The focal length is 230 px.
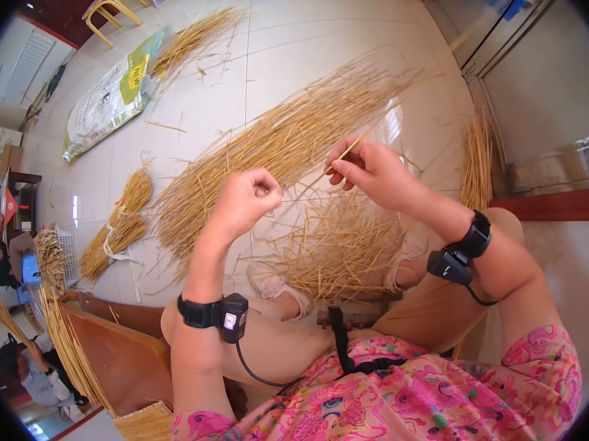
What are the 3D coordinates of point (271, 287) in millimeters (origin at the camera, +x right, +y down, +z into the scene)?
(-70, 202, 659)

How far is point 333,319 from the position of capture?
0.482 meters

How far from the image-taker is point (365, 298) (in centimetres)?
65.5

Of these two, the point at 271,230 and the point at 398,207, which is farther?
the point at 271,230

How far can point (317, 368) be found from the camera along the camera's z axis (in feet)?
1.182

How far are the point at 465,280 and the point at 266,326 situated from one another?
0.355m

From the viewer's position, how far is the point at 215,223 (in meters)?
0.267

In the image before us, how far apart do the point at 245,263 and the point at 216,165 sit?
0.342 metres

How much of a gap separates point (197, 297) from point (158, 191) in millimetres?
713

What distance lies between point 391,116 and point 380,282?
169.9 centimetres

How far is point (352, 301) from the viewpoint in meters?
0.660

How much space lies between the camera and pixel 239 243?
73.8 cm

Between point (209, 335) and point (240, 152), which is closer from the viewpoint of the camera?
point (209, 335)

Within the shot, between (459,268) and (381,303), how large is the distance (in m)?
0.478

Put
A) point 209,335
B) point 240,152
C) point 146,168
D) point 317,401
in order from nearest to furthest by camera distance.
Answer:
1. point 317,401
2. point 209,335
3. point 240,152
4. point 146,168

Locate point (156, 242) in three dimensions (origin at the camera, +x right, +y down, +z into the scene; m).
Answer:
(-0.562, 0.093, 0.795)

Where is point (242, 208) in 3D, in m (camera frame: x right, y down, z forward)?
(-0.063, -0.014, 0.273)

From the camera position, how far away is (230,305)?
0.265 metres

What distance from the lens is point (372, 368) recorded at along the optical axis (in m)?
0.291

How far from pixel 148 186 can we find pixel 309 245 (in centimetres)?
65.4

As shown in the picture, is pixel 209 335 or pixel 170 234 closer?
pixel 209 335

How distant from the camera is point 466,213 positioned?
210 millimetres

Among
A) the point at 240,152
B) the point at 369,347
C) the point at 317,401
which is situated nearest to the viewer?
the point at 317,401
